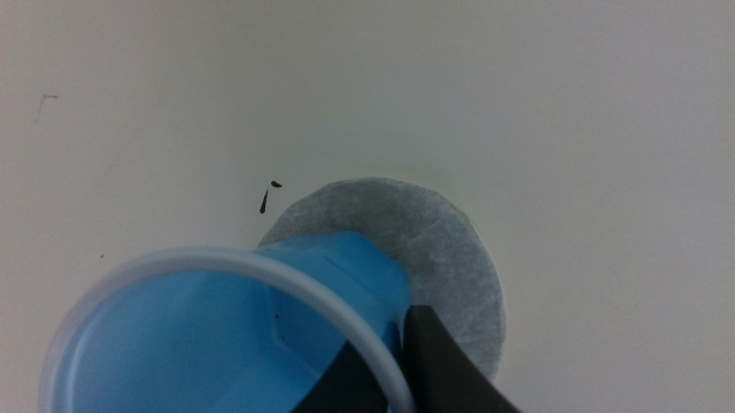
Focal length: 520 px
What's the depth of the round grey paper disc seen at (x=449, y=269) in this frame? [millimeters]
158
